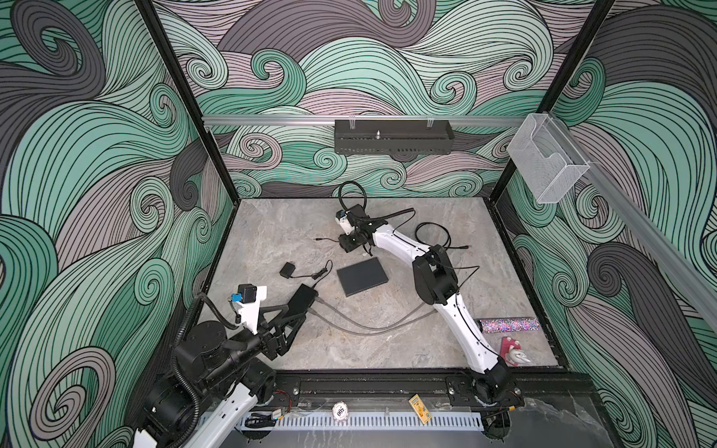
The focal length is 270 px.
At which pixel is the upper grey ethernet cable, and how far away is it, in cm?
(321, 301), 92.2 cm
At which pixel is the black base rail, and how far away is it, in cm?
(378, 389), 76.4 cm
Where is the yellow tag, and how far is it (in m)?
(421, 409), 0.711 m
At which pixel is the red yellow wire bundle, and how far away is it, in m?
(278, 391), 0.738 m
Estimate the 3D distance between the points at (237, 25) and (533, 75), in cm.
93.4
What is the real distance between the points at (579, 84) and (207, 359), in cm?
118.5
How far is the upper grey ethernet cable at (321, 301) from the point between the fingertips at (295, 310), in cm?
31.8
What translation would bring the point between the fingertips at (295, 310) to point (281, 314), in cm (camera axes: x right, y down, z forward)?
-3.5, 1.2, 1.2
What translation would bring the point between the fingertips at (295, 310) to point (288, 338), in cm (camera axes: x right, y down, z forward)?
-0.3, 3.7, -5.9
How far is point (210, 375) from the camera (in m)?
0.46
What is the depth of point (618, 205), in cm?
67.1
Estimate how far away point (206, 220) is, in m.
1.05
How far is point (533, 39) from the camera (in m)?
0.80
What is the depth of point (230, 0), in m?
0.74
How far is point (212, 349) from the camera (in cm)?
42.4
